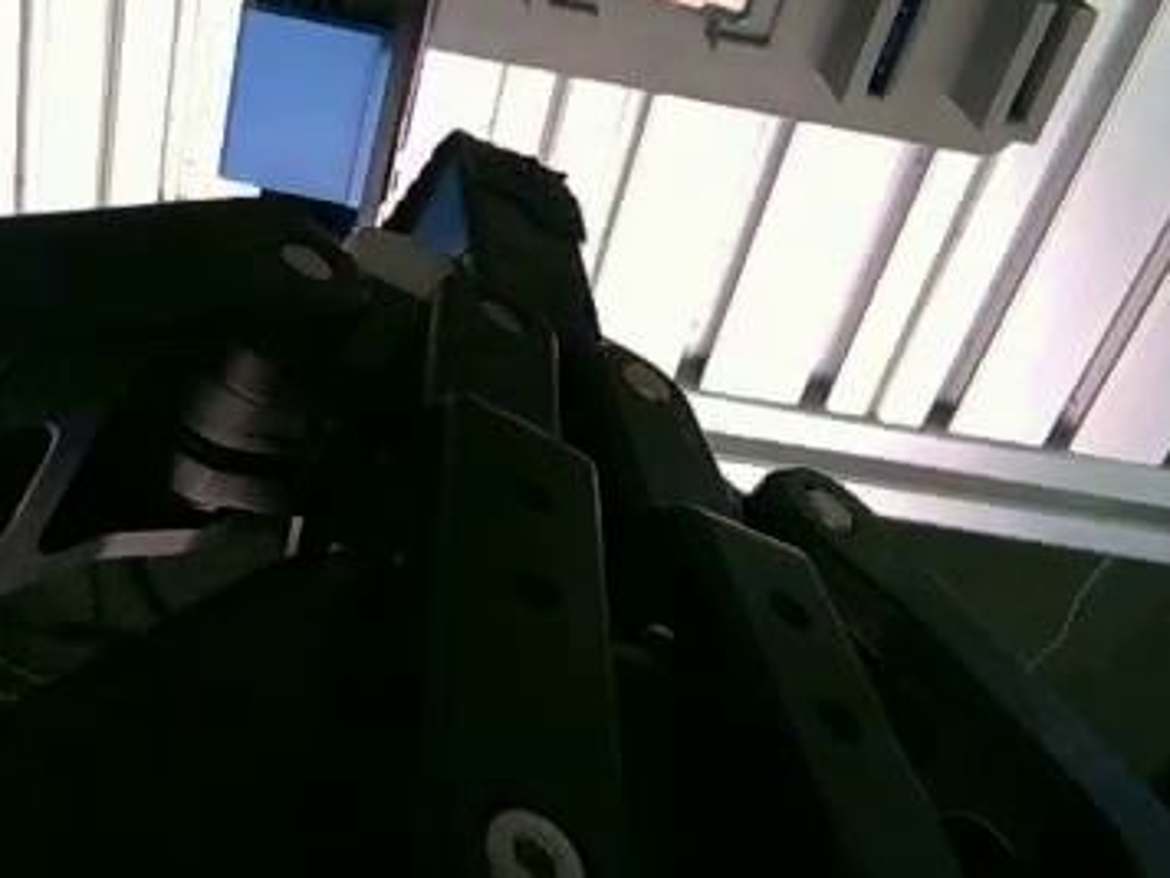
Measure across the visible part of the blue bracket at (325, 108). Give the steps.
Actual size ≈ 2.1 cm
Endpoints: (231, 93), (380, 118)
Size in pixels = sqrt((380 - 231)^2 + (118 - 93)^2) = 151 px
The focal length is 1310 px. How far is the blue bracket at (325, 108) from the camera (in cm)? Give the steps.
Distance from the camera = focal length * actual size / size in pixels = 1310 * 2.1 / 151 = 18.2 cm
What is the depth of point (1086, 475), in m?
0.411
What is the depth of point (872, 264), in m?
0.375
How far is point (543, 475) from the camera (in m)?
0.096
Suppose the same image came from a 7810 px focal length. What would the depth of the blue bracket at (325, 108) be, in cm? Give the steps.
Distance from the camera = focal length * actual size / size in pixels = 7810 * 2.1 / 151 = 108.6 cm
